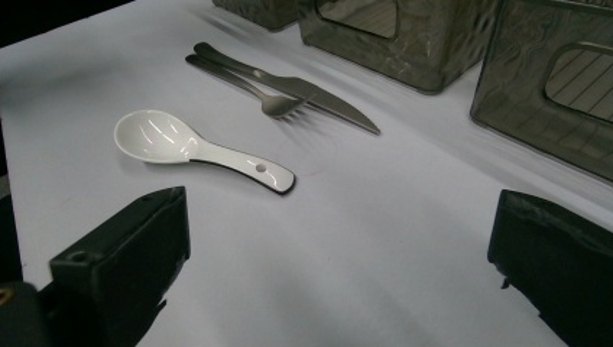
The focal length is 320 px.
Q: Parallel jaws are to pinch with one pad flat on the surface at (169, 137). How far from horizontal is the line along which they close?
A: 62 degrees
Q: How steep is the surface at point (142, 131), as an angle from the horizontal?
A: 34 degrees
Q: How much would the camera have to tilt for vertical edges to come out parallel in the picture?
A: 47 degrees
